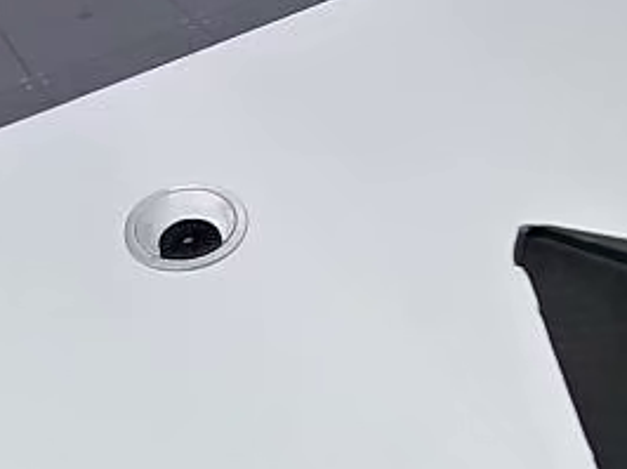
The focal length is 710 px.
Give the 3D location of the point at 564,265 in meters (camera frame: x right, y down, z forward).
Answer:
(0.030, 0.004, 0.092)

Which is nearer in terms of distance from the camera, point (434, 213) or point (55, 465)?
point (55, 465)

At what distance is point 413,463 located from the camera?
0.866 ft

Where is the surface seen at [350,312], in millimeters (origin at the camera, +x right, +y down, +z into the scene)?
(16, 35, 320)

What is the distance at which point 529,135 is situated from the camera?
412mm

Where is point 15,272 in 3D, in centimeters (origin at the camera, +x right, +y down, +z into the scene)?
(-15.4, 1.9, 35.3)

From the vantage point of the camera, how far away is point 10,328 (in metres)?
0.323

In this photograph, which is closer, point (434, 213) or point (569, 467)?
point (569, 467)

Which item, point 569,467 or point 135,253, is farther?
point 135,253

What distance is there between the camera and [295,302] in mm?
327

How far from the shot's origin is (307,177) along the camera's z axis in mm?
396

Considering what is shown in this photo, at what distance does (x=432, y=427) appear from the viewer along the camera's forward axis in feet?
0.903

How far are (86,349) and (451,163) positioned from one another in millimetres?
216

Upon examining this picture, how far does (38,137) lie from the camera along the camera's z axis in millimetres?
444

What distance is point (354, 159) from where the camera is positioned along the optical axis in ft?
1.334

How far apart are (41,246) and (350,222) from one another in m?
0.164

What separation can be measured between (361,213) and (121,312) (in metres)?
0.132

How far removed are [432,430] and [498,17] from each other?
1.124ft

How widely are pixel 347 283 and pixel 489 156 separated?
0.400 feet

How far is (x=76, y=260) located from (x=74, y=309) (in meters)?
0.036

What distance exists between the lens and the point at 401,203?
37.6 centimetres
